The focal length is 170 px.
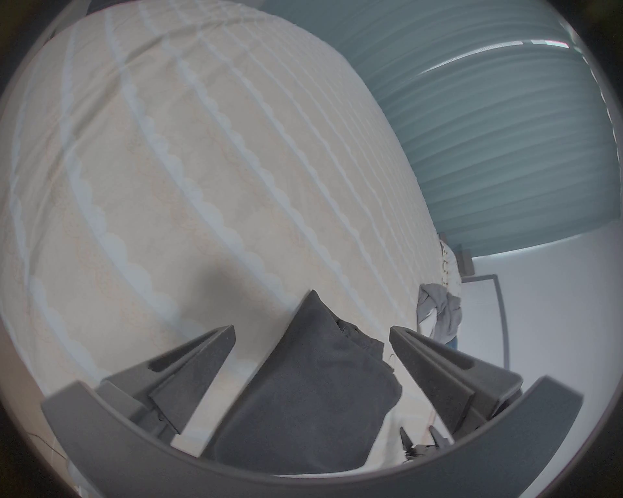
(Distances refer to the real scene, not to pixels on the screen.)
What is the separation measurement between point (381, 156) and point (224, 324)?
59.9cm

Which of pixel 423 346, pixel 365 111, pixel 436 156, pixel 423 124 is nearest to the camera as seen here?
pixel 423 346

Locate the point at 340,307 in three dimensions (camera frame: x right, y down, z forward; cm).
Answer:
(4.1, 7.9, 22.0)

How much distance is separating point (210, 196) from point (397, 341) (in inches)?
6.95

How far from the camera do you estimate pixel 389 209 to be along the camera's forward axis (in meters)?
0.414

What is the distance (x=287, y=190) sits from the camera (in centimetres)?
19.3

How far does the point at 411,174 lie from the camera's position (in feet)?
2.762

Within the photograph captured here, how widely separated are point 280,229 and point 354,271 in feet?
0.456

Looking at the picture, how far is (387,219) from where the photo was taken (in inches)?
15.37

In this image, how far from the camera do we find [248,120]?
16.8cm

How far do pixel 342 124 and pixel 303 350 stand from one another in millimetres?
438

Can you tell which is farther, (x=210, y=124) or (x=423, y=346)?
(x=210, y=124)

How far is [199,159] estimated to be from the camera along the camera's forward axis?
0.416 feet

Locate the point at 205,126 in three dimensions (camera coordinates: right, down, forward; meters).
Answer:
(-0.108, -0.126, 0.131)

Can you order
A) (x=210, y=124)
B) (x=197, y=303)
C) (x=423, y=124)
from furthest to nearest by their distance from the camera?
(x=423, y=124)
(x=210, y=124)
(x=197, y=303)

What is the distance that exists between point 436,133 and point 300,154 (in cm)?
140.5

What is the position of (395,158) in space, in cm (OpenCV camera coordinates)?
(37.3, -40.2, 63.9)

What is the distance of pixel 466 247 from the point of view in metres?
1.337

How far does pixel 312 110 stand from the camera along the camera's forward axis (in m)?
0.263

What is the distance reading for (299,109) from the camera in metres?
0.237

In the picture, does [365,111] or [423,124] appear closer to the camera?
[365,111]

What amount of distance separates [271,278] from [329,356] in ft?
0.364

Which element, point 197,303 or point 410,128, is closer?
point 197,303
